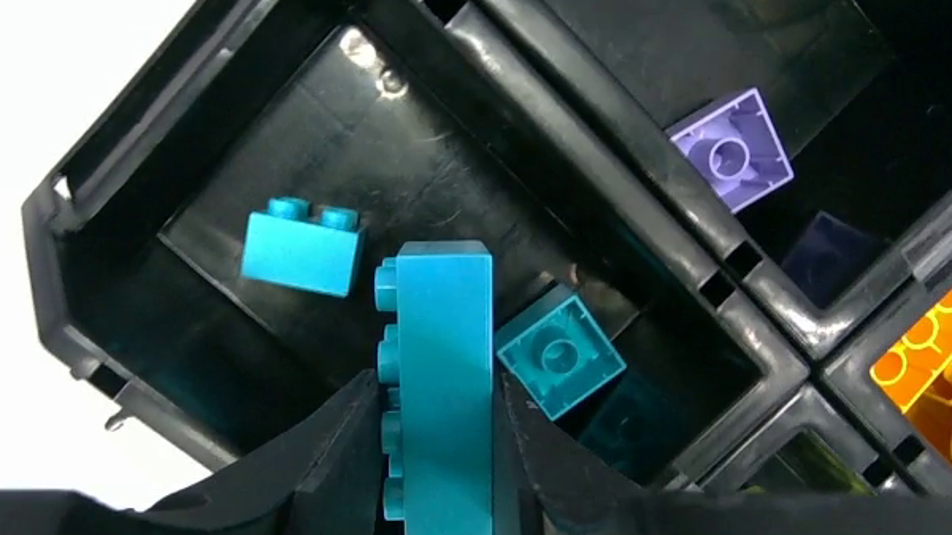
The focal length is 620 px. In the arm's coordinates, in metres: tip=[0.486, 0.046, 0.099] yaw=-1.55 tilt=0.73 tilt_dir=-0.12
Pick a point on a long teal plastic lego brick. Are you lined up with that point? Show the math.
Long teal plastic lego brick: pixel (437, 284)
Where the gripper would land if lowered straight down: (433, 384)
Error right in the picture ≈ -0.001 m
Error up in the picture ≈ 0.026 m
Picture right, in the arm's axes = (cos(yaw), sin(yaw)) = (cos(-1.55), sin(-1.55)) = (0.021, -1.000)
Picture up, in the arm's axes = (-sin(yaw), cos(yaw)) = (1.000, 0.021)
Move = error right × picture right + error up × picture up = -0.001 × (0.021, -1.000) + 0.026 × (1.000, 0.021) = (0.026, 0.002) m
New position = tip + move = (0.486, 0.046) + (0.026, 0.002) = (0.512, 0.048) m
Distance to move = √(0.026² + 0.002²) = 0.026 m
Lined up (within 0.02 m)? 0.026 ≥ 0.02, so no
